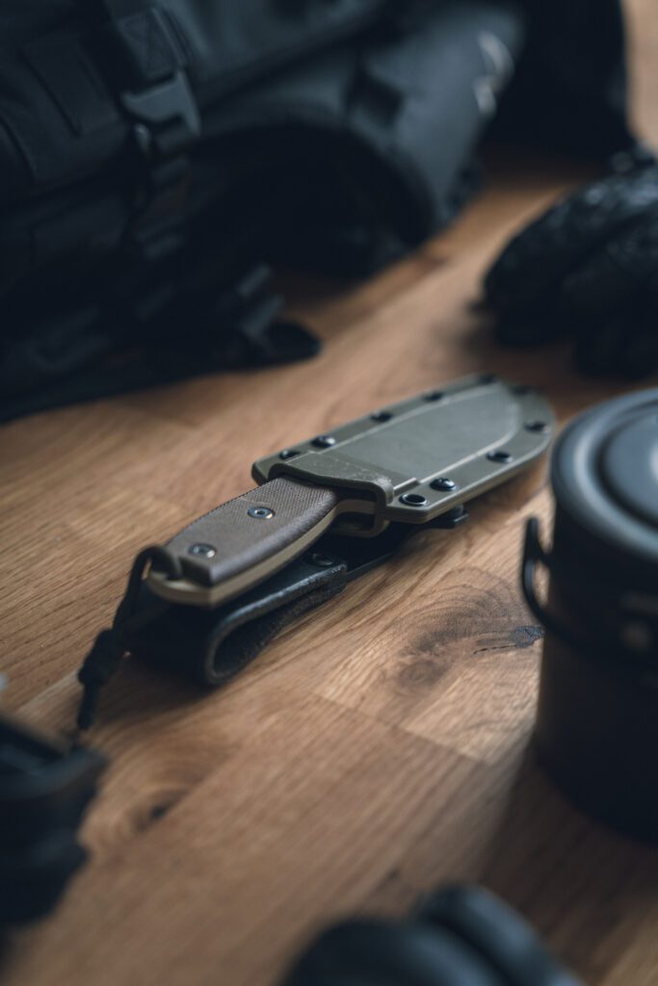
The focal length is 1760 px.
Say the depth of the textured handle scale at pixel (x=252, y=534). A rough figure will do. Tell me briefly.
About 809 mm from the camera.
